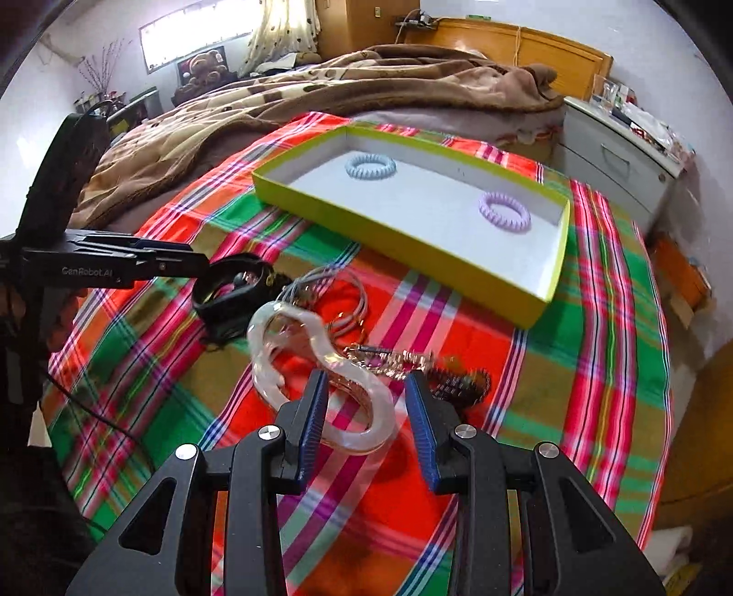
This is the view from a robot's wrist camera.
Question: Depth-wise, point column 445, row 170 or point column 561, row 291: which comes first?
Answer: point column 561, row 291

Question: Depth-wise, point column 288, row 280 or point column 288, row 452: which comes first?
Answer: point column 288, row 452

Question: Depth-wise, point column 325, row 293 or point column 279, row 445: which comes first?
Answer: point column 279, row 445

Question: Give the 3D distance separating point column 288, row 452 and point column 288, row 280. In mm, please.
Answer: 133

